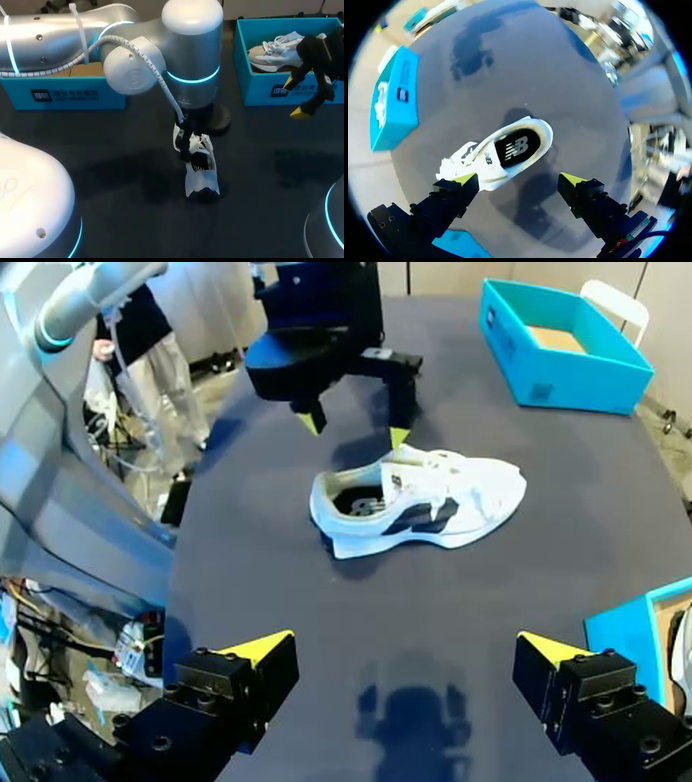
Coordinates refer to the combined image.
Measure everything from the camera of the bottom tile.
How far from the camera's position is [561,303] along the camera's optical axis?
51.4cm

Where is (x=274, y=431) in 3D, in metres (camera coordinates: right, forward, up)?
(-0.143, 0.568, 0.174)

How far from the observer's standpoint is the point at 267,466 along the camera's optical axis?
1.737 ft

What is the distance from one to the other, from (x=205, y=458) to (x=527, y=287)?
0.875 m

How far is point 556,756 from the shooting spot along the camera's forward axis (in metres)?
0.234

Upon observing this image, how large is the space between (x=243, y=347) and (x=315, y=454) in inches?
86.64

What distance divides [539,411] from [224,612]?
25.84 inches

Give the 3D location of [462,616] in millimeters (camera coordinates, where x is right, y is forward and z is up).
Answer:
(143, 353, -121)

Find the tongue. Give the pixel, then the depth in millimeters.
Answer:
(401, 477), 342 millimeters

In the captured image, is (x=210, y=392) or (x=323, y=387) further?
(x=210, y=392)

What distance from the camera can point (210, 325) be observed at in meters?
1.899

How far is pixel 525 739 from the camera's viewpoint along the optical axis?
0.853ft

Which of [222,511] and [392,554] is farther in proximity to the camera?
[222,511]

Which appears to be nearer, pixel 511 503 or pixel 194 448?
pixel 511 503

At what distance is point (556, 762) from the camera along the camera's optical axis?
230 mm

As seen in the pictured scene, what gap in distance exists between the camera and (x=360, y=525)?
0.353 m

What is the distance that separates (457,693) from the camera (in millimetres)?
311

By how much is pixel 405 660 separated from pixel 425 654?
0.086 ft
